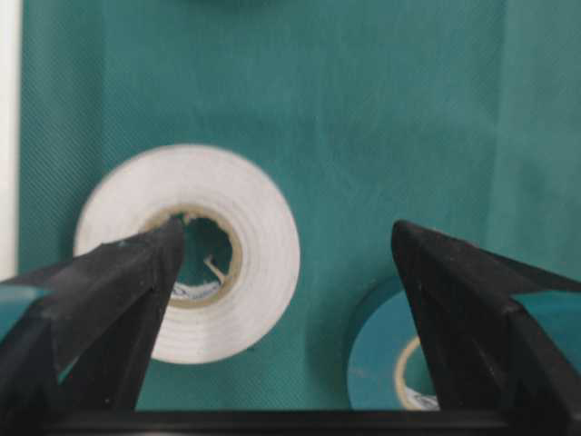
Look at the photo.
depth of the surface at (218, 222)
(in cm) Digits only.
=> 19.9
Tell me the distance from the camera to the surface at (278, 314). (in cm) Digits only.
=> 20.2
In this picture, how far from the camera is the surface at (42, 259)? (in cm) Digits only.
=> 21.7
